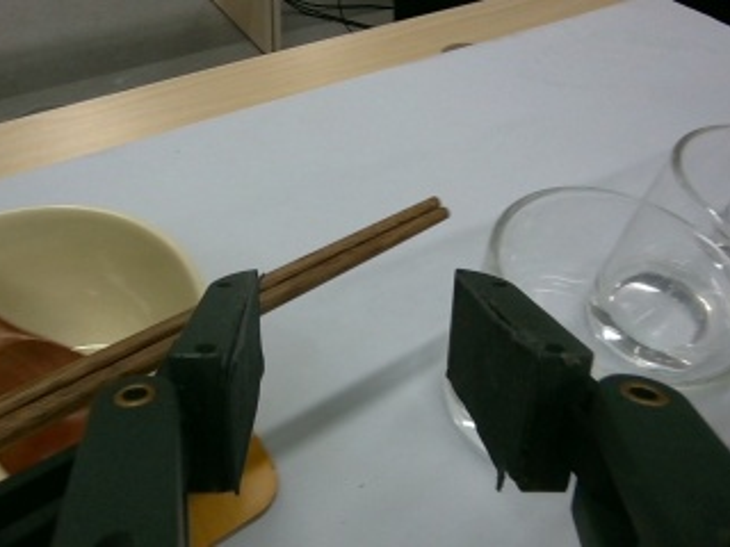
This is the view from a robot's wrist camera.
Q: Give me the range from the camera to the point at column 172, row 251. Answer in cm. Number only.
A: 15.8
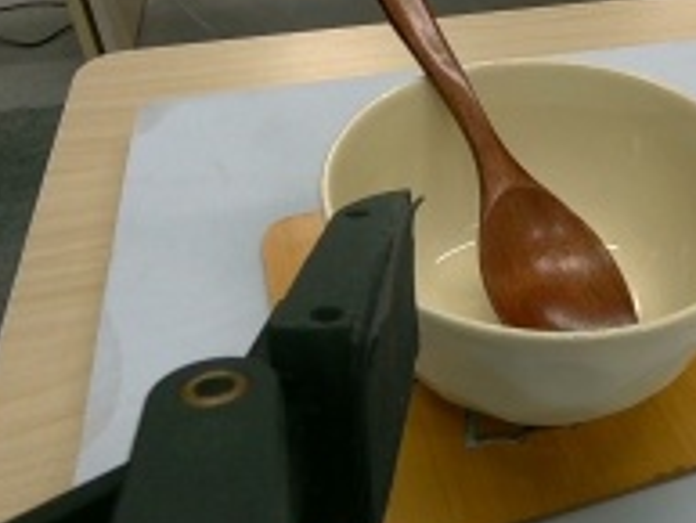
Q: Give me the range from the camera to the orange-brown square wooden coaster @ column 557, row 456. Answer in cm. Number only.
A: 21.7
